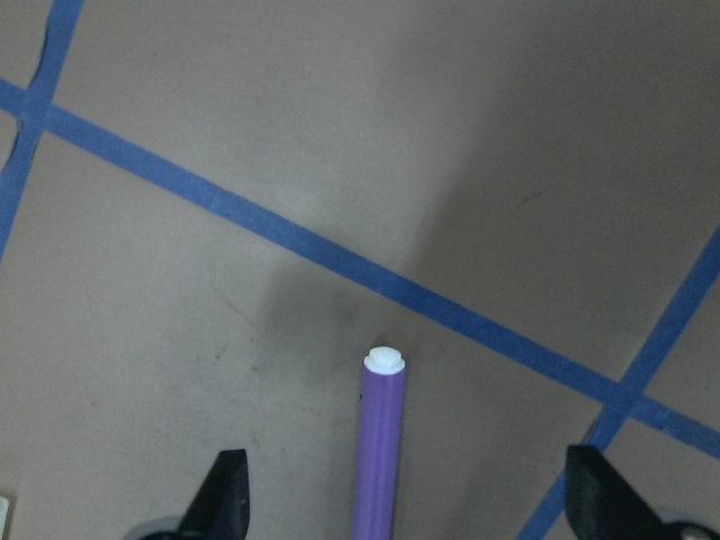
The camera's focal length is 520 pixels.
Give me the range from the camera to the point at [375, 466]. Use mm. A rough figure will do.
203 mm.

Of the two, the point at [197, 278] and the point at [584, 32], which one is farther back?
The point at [197, 278].

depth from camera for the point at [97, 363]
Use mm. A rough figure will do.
209 mm.

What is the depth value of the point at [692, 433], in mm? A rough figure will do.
203 mm.

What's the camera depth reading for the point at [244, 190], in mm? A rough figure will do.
190 mm.

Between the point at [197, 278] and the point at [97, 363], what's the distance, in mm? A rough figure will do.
57 mm.

